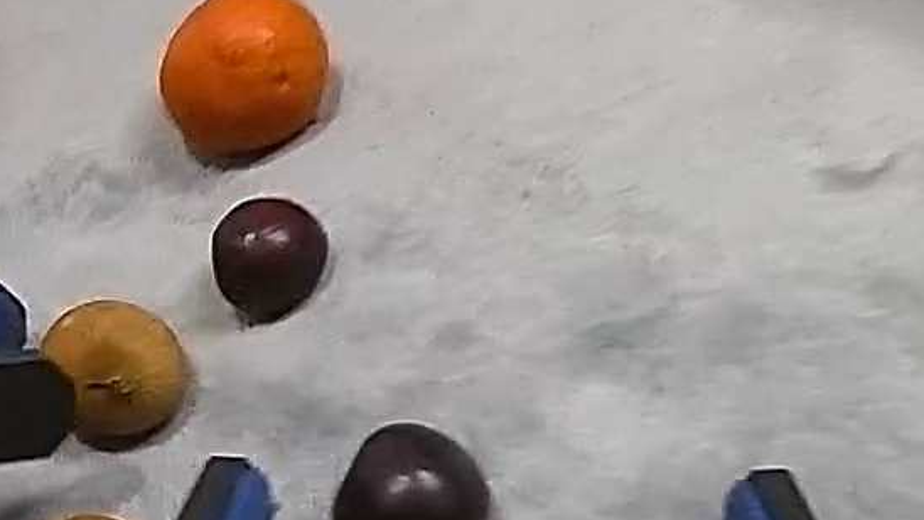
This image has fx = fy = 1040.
Prompt: The dark plum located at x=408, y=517 vs the small orange fruit located at x=248, y=59: which is smaller in real life?
Response: the dark plum

Prompt: Is the small orange fruit located at x=248, y=59 supposed to come closer to the camera or go farther from the camera to get to the dark plum?
Response: closer

Prompt: Starting at the dark plum in the picture, would you move down or up to reach the small orange fruit located at x=248, y=59?
Response: up

Prompt: Left or right: which way does the dark plum travel to reach the small orange fruit located at x=248, y=59 in this shot?
Response: left

